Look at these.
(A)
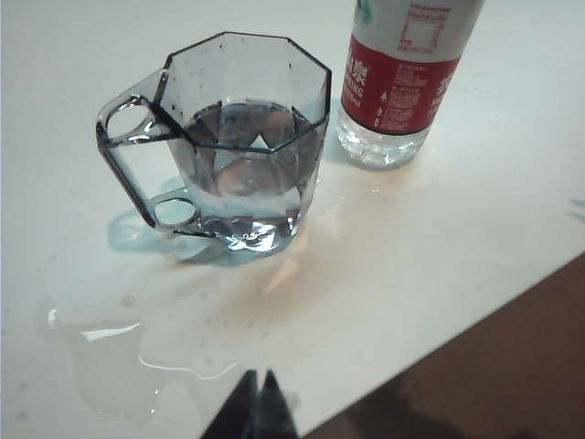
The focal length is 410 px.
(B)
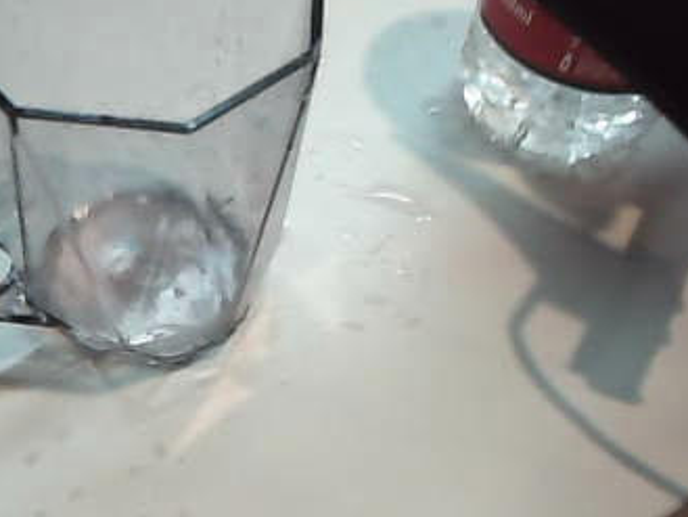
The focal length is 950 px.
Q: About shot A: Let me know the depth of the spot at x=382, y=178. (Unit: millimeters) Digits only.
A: 294
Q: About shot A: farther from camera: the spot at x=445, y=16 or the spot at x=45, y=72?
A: spot at x=45, y=72
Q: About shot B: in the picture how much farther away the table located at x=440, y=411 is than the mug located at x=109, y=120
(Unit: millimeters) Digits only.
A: 90
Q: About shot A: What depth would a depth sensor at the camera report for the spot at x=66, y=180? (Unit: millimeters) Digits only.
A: 278
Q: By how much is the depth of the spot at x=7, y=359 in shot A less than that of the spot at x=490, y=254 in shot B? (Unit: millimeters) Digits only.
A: 73
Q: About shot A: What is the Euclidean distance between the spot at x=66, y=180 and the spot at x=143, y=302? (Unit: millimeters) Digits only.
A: 108
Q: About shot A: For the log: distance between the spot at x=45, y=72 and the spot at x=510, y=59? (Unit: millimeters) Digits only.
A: 398
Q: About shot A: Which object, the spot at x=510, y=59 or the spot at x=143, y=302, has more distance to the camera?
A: spot at x=510, y=59
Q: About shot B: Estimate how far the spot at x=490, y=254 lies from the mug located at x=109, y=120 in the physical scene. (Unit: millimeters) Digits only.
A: 150
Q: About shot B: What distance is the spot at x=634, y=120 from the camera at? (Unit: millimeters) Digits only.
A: 294
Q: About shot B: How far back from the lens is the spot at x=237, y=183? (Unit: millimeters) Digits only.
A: 191
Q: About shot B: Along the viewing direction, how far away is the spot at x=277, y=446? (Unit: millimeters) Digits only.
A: 242
